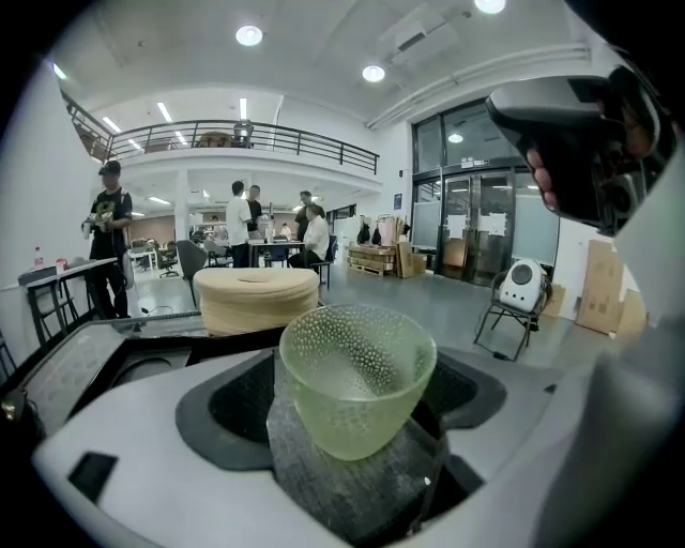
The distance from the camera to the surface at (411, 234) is 4.39 m.
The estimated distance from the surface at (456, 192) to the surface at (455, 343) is 3.53 m.
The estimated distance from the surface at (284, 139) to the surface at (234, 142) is 1.23 m.
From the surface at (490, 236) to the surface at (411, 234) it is 2.10 m.
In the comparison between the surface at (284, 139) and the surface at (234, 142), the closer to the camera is the surface at (234, 142).
